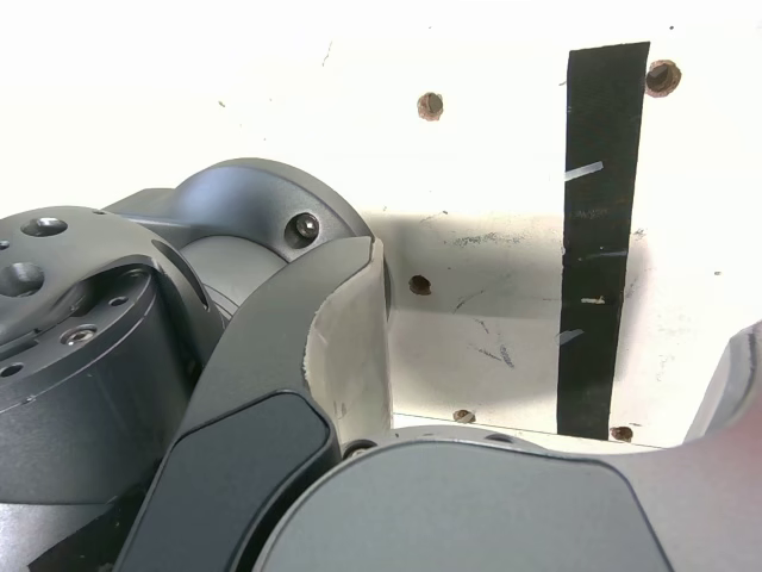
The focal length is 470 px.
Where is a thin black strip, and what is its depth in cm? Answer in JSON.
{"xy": [600, 237], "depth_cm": 15.4}
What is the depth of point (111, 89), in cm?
18.4
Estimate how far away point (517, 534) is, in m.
0.050
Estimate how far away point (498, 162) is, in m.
0.152
